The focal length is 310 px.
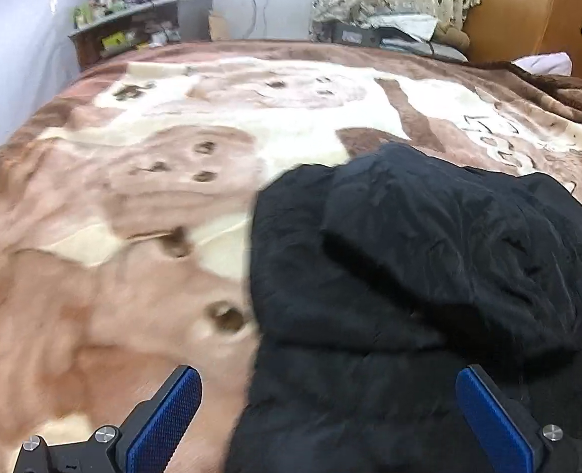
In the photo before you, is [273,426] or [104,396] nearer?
[273,426]

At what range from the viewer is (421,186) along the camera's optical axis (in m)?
0.23

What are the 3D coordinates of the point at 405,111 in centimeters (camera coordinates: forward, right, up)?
(55.2, 21.9, 25.7)

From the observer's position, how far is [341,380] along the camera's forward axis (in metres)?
0.19

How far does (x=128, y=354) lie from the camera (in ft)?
0.78

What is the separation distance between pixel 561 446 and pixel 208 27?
1946mm

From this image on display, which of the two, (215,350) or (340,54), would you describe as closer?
(215,350)

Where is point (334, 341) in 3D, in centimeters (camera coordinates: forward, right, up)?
(20.9, 3.0, -7.5)

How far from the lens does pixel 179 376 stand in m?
0.10

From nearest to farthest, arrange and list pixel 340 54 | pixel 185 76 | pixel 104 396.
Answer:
pixel 104 396
pixel 185 76
pixel 340 54

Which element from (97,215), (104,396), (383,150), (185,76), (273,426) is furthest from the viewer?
(185,76)

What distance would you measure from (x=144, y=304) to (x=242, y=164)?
223mm

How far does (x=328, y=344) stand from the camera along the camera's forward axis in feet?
0.68

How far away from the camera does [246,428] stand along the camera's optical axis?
0.18 metres

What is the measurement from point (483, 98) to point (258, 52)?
667 millimetres

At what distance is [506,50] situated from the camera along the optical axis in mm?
955

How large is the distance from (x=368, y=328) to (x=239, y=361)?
0.11m

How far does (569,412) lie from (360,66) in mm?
884

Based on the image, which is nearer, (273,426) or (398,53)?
(273,426)

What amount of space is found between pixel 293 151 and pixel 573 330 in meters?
0.40

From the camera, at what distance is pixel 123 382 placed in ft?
0.72

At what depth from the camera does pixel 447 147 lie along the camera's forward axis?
461mm

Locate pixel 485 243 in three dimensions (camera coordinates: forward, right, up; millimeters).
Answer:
(205, 150, -2)
